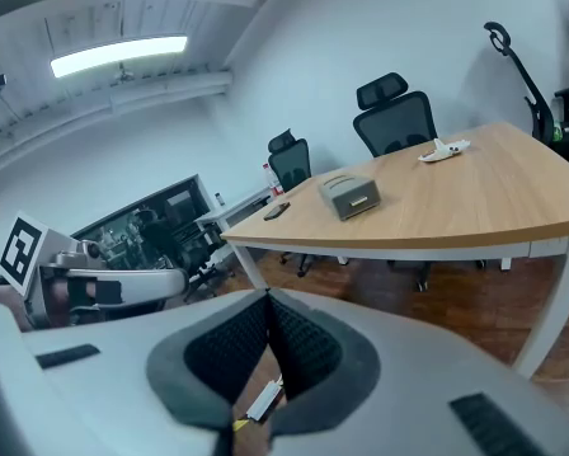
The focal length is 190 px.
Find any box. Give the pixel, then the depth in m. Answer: (351,197), 0.5 m
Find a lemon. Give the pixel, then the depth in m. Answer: not in the image
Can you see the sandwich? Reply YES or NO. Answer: NO
